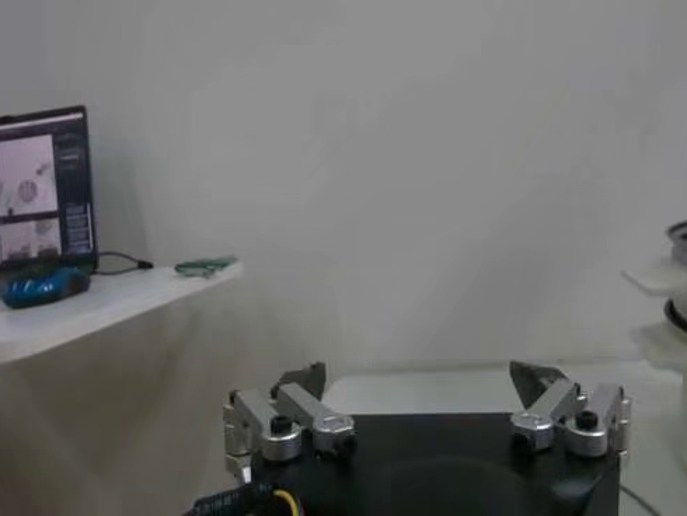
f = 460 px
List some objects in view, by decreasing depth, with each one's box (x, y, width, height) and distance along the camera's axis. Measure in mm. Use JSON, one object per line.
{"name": "green cable", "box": [174, 255, 63, 24], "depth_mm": 572}
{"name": "blue computer mouse", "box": [1, 266, 89, 42], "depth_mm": 464}

